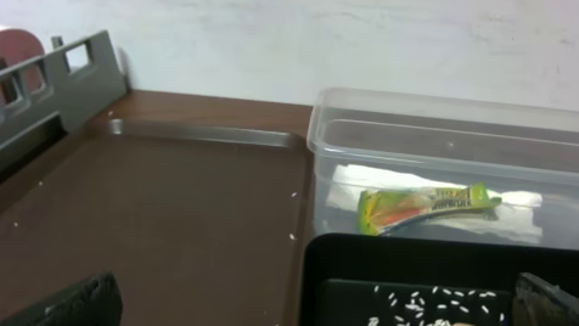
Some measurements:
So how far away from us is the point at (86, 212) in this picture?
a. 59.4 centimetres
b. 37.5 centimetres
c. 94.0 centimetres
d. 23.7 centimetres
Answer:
b. 37.5 centimetres
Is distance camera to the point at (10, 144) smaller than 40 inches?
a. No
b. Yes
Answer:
b. Yes
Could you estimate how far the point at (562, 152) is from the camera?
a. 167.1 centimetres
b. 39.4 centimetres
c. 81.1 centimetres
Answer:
b. 39.4 centimetres
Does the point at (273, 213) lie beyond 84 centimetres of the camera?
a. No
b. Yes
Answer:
a. No
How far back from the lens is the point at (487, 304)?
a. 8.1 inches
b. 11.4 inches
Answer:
b. 11.4 inches
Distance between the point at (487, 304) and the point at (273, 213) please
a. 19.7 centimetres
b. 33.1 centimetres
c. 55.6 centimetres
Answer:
a. 19.7 centimetres
